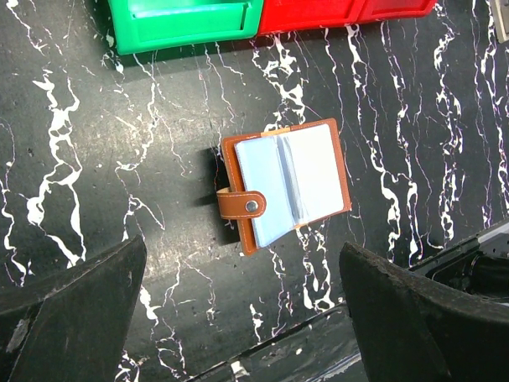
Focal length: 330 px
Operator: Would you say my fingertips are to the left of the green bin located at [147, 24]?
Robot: No.
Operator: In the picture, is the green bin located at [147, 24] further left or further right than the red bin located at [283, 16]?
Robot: left
